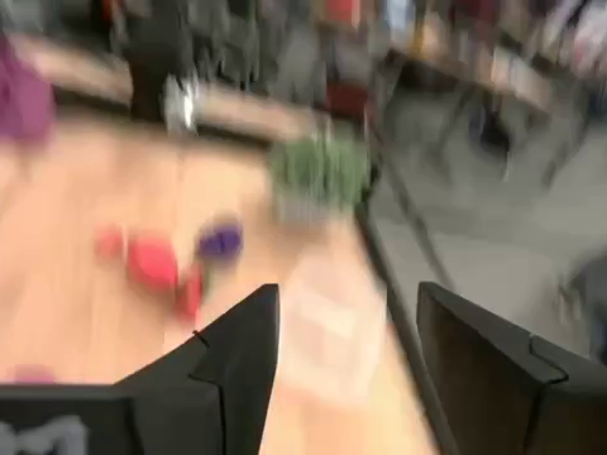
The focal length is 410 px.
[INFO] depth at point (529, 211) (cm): 313.3
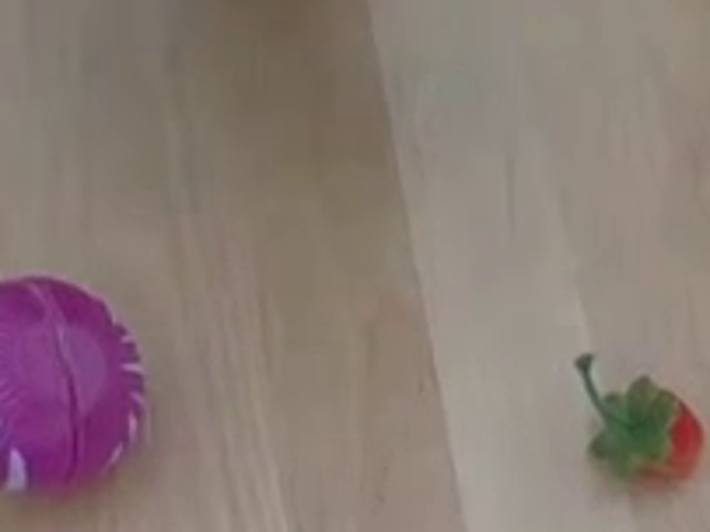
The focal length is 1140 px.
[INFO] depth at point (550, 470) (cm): 30.8
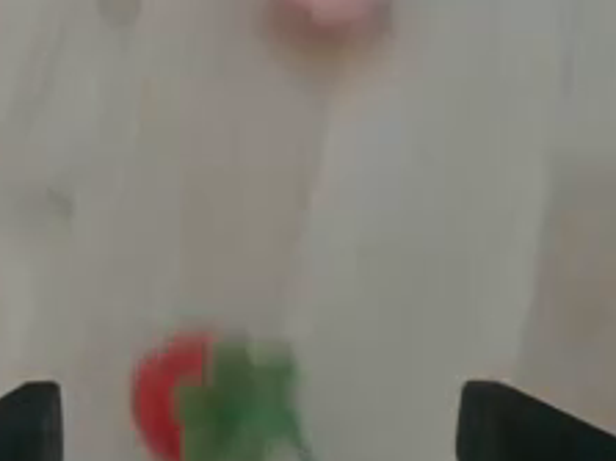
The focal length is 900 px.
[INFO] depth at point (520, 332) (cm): 17.6
